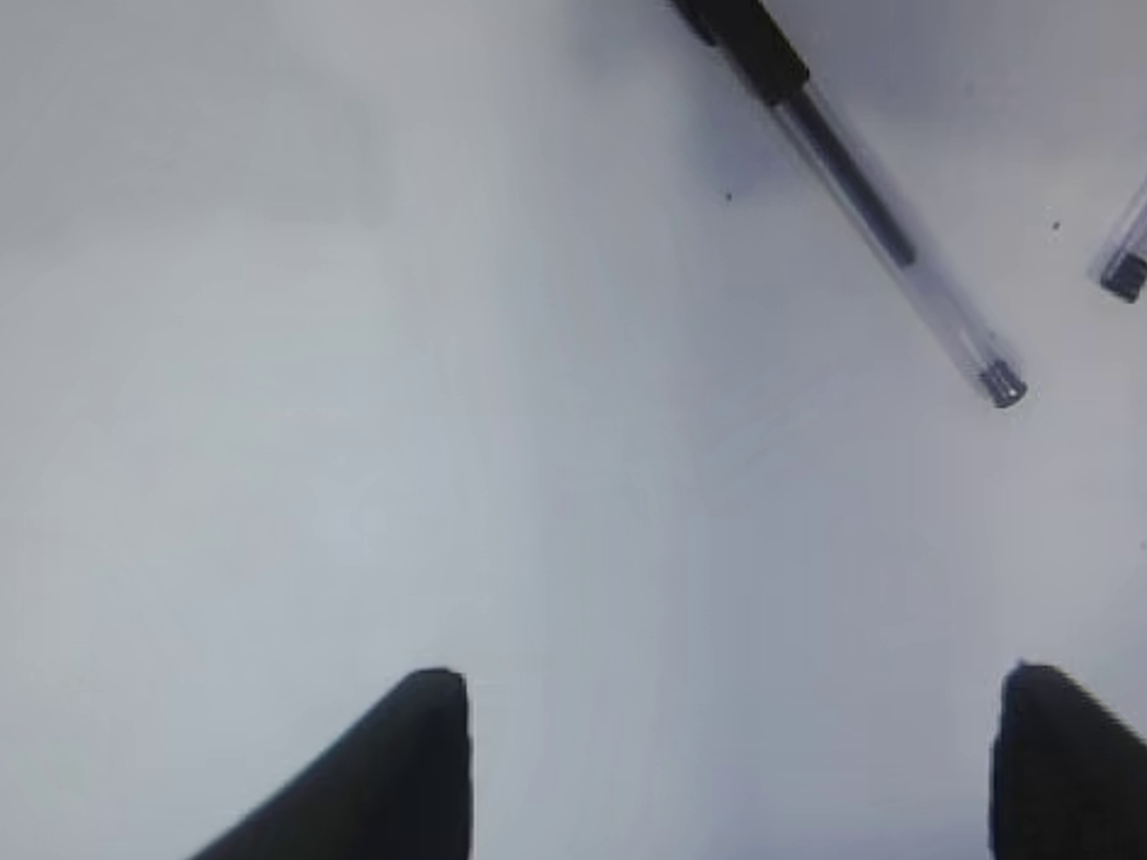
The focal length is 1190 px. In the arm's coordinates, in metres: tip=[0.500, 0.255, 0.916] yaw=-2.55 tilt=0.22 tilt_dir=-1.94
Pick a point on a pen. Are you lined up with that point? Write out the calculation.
Pen: pixel (773, 71)
Spot straight below the gripper: (609, 430)
Gap right in the picture ≈ 0.033 m
Gap up in the picture ≈ 0.073 m
Picture right, in the arm's axes = (cos(yaw), sin(yaw)) = (cos(-2.55), sin(-2.55)) = (-0.830, -0.558)
Picture up, in the arm's axes = (-sin(yaw), cos(yaw)) = (0.558, -0.830)
Move = gap right · picture right + gap up · picture up = 0.033 · (-0.830, -0.558) + 0.073 · (0.558, -0.830) = (0.013, -0.079) m
Target = tip + move = (0.500, 0.255) + (0.013, -0.079) = (0.513, 0.176) m
Distance to move = √(0.013² + (-0.079)²) = 0.080 m
Lined up (within 0.02 m)? 0.080 ≥ 0.02, so no
